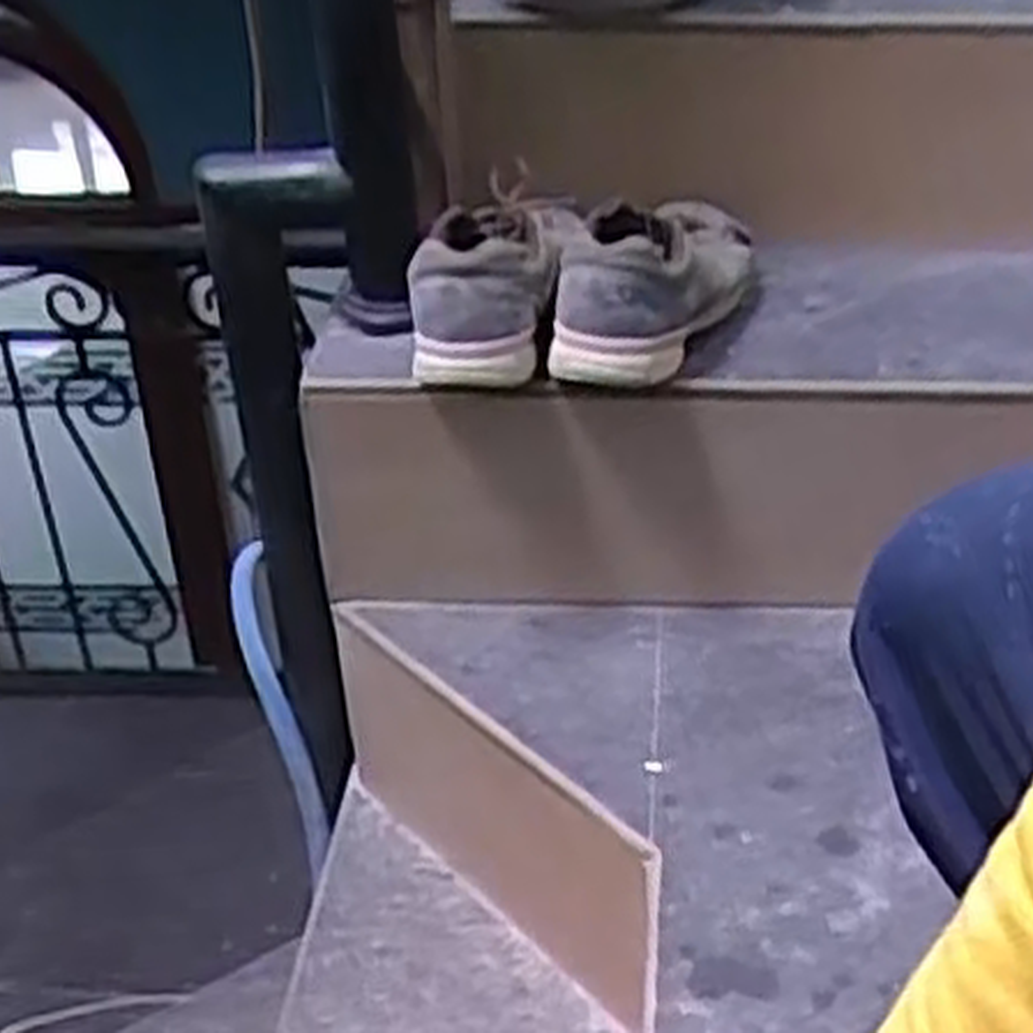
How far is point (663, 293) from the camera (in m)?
1.15
